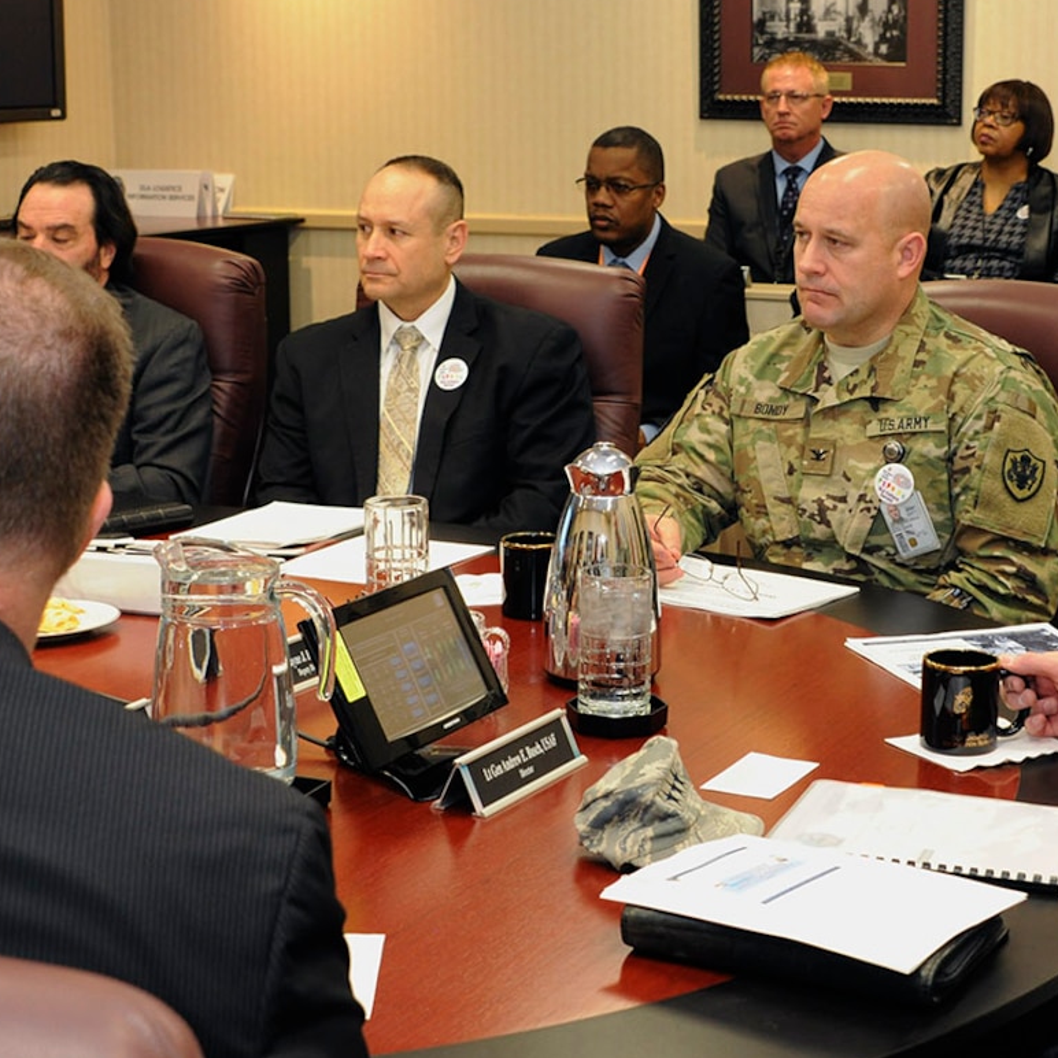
From the camera, how far is the white paper document at pixel 818,898 in feet? Round it.
Approximately 8 ft.
Find the depth of the spiral-bound notebook. (Unit: feet) Round it.
It's 8 ft away.
Is the camera more than 20 ft away from the point at 891,966?
no
From the point at 255,700, how far is the spiral-bound notebook at pixel 947,832 in feet? Round it.
Around 2 ft, point to point.
What's the straight distance from the point at 891,966 over to the point at 229,884 in feet? Round it.
Around 2 ft, point to point.
Tell me how far into the scene the point at 229,884 sits, measured from the camera. (Unit: feet) Round it.
I'd estimate 6 ft.
is the point at 643,918 further away than 20 ft from cam
no
Estimate depth: the point at 255,700. (Unit: feet) Round it.
The camera is 8 ft from the point at 255,700.
